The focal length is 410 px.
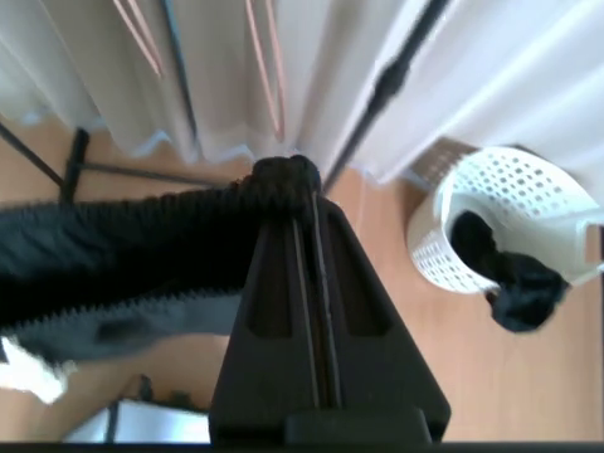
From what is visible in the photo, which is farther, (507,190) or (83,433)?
(507,190)

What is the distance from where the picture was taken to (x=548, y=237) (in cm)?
121.3

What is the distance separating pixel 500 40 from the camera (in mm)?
717

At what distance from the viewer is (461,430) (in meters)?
1.26

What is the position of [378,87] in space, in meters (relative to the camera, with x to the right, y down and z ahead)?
(0.099, -0.184, 0.552)

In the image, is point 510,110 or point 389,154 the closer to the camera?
point 510,110

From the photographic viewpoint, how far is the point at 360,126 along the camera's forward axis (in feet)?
2.17

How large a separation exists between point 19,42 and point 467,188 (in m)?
1.29

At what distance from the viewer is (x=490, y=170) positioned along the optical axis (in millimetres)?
1226

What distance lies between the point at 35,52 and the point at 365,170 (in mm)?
989

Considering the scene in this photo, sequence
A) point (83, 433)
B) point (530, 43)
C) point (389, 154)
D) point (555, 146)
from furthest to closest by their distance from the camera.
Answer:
point (389, 154) > point (555, 146) > point (83, 433) > point (530, 43)

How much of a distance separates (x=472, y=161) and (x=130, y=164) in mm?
1034

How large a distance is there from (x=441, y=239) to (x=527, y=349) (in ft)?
1.89

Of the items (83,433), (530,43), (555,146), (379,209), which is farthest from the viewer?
(379,209)

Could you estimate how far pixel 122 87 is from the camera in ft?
3.32

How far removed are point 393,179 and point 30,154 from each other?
3.575 feet

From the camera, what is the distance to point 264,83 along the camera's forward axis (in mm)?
904

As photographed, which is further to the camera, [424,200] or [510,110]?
[424,200]

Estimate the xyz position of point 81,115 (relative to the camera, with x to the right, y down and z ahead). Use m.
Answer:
(-0.685, -0.346, 1.218)

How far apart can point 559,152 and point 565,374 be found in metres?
0.72

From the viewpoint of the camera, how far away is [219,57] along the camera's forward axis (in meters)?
0.85

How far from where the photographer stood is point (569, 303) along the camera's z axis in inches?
55.41

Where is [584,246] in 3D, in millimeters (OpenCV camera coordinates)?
(735, 51, 1123)
